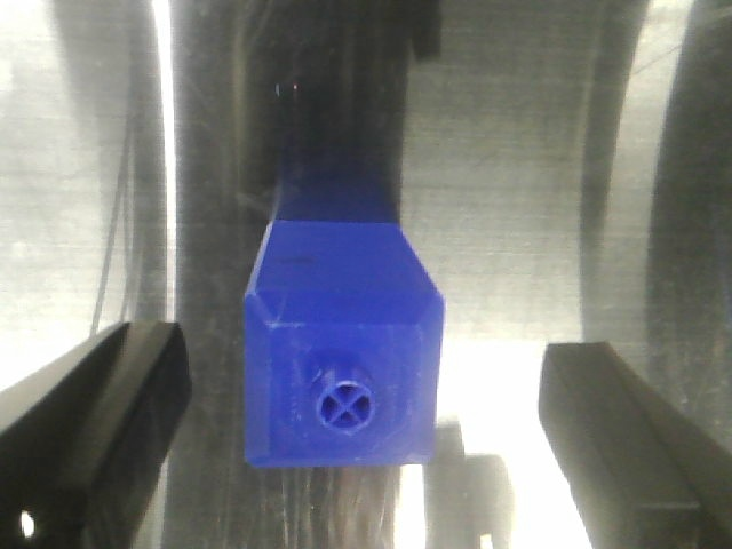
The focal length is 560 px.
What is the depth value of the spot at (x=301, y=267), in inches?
5.6 inches

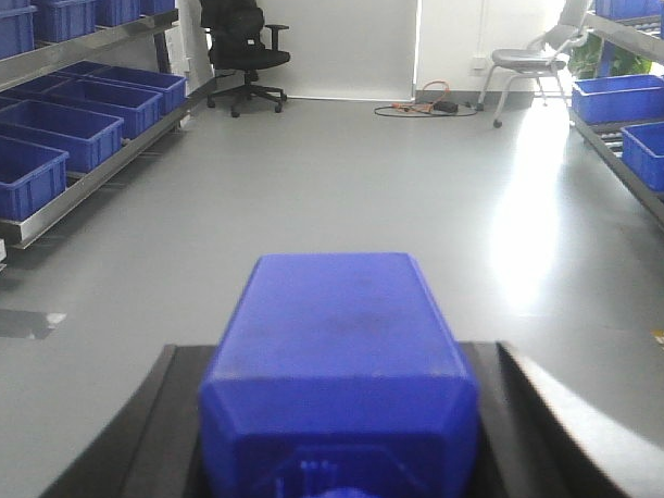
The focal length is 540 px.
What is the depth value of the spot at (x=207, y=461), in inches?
3.4 inches

